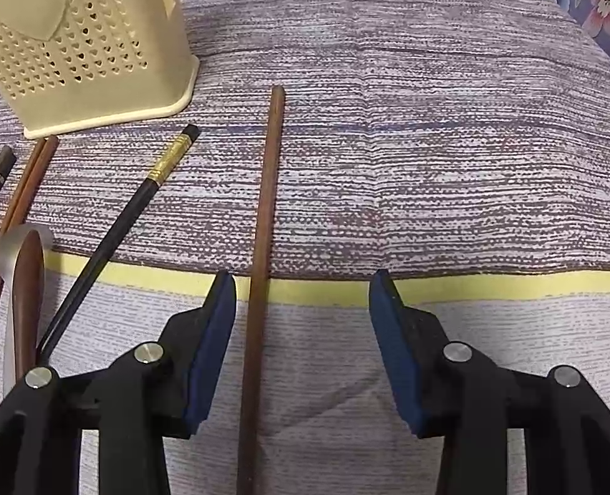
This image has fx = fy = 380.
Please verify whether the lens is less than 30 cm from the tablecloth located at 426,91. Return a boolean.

True

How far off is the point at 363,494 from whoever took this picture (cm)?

11

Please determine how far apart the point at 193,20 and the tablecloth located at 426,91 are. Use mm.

205

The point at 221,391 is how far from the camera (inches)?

5

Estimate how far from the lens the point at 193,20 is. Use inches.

11

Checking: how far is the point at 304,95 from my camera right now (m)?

0.21

